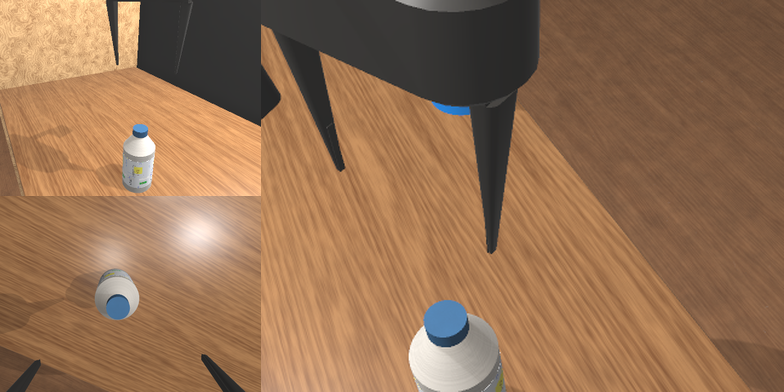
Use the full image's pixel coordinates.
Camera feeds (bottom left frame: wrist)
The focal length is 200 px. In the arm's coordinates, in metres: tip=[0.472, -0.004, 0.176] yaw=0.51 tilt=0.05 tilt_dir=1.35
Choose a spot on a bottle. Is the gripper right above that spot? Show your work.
Bottle: at (116, 295)
Going straight down, the gripper lands at: (116, 304)
Offset right in the picture ≈ 0.000 m
Offset up in the picture ≈ 0.010 m
Picture right, in the arm's axes = (cos(yaw), sin(yaw)) = (cos(0.51), sin(0.51)) = (0.873, 0.488)
Picture up, in the arm's axes = (-sin(yaw), cos(yaw)) = (-0.488, 0.873)
Move = offset right · picture right + offset up · picture up = 0.000 · (0.873, 0.488) + 0.010 · (-0.488, 0.873) = (-0.005, 0.009) m
New position = tip + move = (0.472, -0.004) + (-0.005, 0.009) = (0.467, 0.005) m
Length of the move = √((-0.005)² + 0.009²) = 0.010 m
Lined up (within 0.02 m)? 0.010 < 0.02, so yes
